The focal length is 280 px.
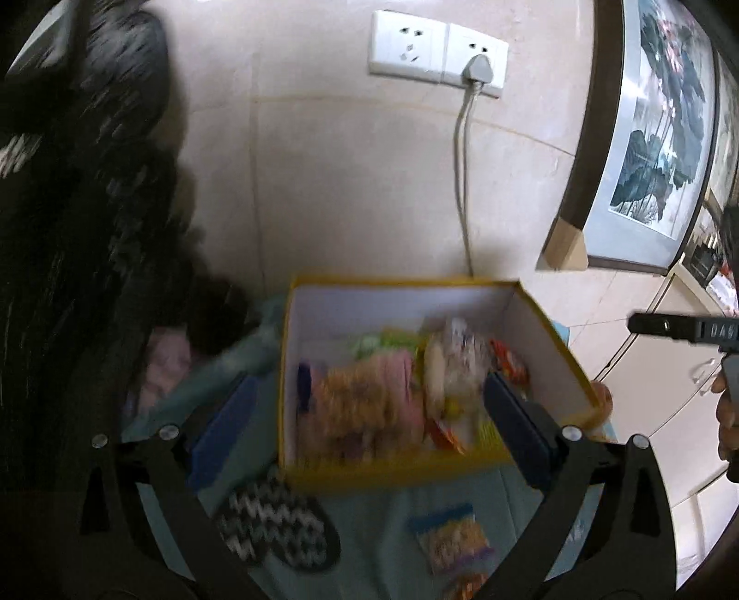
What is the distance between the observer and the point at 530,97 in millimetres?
271

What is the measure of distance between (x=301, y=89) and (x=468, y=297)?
13.63 inches

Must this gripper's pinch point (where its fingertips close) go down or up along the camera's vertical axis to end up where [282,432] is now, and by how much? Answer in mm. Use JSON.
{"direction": "down", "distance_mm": 65}

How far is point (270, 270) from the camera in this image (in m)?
0.400

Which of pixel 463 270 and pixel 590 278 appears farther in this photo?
pixel 590 278

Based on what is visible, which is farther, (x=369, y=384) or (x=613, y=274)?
(x=613, y=274)

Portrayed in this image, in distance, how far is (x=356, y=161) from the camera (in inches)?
12.55

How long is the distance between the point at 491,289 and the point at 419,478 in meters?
0.274

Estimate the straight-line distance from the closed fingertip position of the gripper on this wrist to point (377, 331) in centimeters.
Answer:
27.6

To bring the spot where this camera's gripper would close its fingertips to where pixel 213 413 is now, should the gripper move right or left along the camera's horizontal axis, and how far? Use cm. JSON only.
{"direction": "left", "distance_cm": 5.2}

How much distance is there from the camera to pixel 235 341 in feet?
1.184

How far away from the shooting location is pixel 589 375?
90.3 centimetres

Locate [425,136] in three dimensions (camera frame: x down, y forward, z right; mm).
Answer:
(-196, 306, 69)

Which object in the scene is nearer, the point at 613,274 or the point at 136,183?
the point at 136,183

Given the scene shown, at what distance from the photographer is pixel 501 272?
0.463 m

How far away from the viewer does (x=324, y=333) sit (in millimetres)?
396

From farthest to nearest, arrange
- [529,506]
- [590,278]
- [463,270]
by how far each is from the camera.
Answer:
1. [590,278]
2. [463,270]
3. [529,506]

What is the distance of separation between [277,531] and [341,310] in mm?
284

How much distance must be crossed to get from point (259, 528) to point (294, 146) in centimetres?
42.1

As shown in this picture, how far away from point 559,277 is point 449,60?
18.17 inches

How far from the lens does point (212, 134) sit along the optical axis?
0.263 metres

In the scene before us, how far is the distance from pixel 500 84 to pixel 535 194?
183mm

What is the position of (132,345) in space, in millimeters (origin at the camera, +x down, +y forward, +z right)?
(64, 273, -309)

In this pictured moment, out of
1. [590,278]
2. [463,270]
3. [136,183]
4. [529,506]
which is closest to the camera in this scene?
[136,183]

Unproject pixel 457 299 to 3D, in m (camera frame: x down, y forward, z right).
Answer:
(0.006, 0.388, 0.126)

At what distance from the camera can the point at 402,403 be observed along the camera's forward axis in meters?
0.273

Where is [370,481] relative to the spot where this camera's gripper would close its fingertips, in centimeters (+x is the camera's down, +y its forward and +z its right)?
(12.2, 7.3, 0.1)
